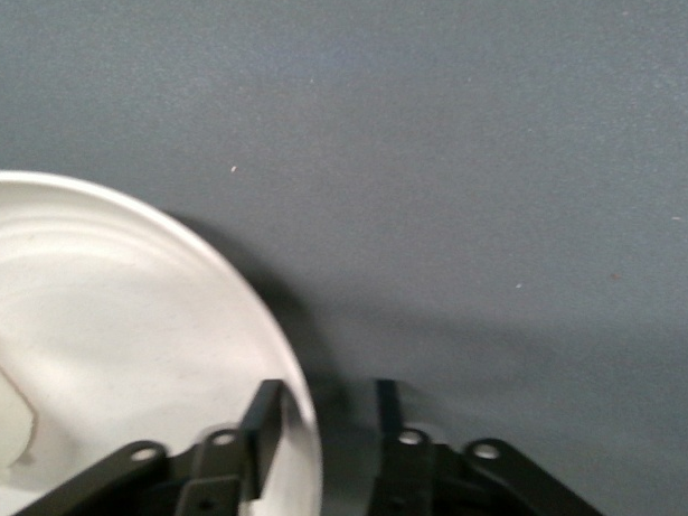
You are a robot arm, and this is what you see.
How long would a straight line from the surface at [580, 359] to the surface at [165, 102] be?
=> around 17 cm
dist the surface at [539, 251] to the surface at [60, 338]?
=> around 18 cm
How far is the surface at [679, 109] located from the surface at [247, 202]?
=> around 15 cm
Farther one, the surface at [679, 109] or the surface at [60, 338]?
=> the surface at [60, 338]
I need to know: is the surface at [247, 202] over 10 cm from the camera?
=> yes
